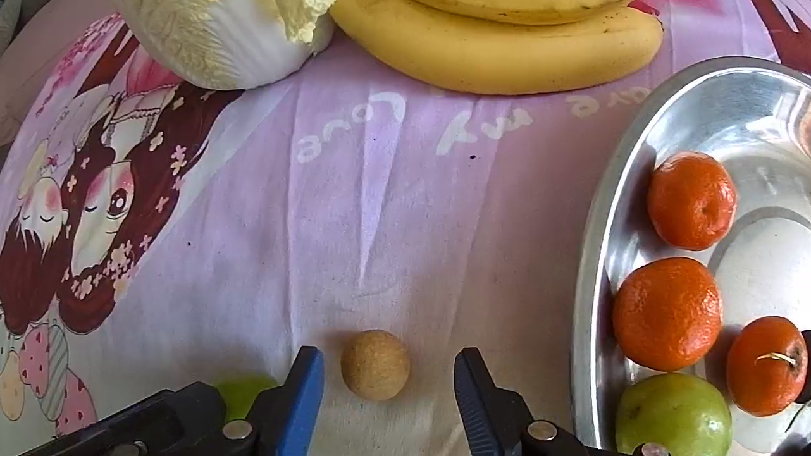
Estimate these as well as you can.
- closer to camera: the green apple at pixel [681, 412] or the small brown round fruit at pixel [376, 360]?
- The green apple.
